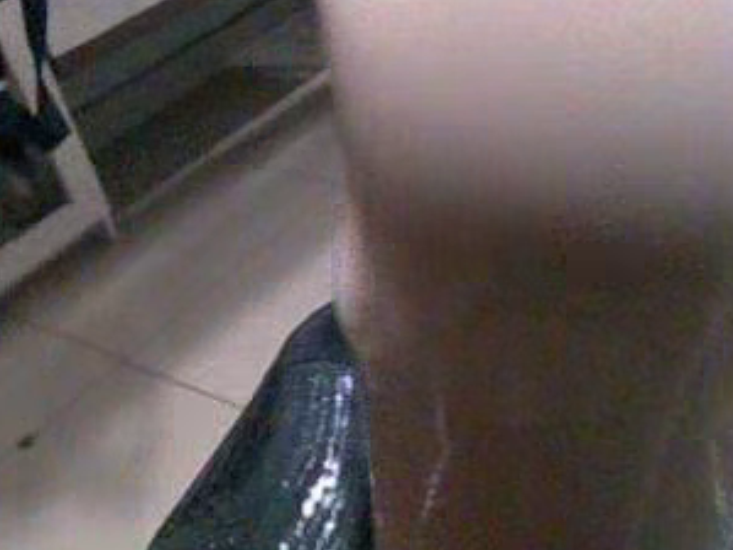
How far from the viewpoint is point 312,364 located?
0.071 meters

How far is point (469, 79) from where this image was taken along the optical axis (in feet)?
0.151

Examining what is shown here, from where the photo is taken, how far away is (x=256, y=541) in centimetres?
6.1

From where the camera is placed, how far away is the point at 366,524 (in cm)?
6.0

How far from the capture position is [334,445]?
6.4cm
